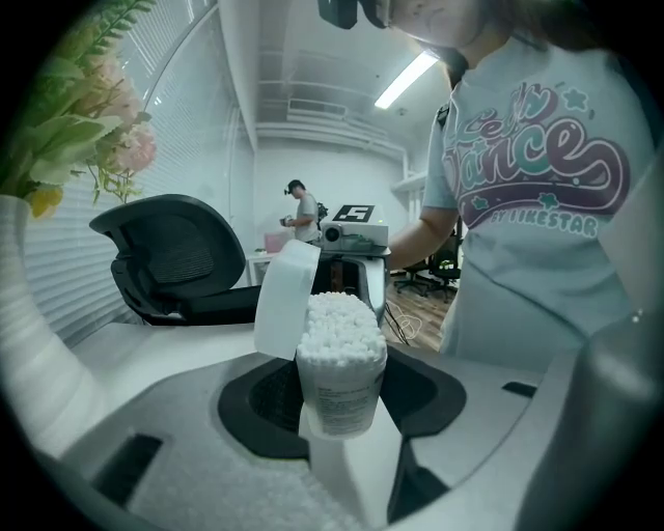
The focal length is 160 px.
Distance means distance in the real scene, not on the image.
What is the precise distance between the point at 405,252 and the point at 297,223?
1.747 meters

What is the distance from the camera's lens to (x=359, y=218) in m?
0.199

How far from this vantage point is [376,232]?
192mm

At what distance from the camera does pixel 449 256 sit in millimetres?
2342

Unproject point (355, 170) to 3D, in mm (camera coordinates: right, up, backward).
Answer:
(348, 1900, -2759)

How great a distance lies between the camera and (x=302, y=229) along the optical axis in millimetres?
1898

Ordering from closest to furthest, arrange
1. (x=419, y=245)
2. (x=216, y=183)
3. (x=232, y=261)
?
(x=232, y=261) < (x=419, y=245) < (x=216, y=183)

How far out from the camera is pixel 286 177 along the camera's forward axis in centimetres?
235.7

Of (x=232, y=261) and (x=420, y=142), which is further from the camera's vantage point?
(x=420, y=142)

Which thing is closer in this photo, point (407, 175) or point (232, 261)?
point (232, 261)

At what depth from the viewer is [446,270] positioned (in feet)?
7.294

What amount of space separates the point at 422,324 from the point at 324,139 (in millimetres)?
3143

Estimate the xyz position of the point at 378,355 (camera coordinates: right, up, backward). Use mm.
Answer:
(19, -40, -65)

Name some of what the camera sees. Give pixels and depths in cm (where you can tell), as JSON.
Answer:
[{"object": "container", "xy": [340, 380], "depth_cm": 6.2}, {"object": "black office chair", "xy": [177, 259]}]

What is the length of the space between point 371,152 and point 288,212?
2167 millimetres

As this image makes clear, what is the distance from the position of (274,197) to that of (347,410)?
2.777m

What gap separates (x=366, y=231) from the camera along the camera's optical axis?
19.3 centimetres

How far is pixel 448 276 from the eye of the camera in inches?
80.89
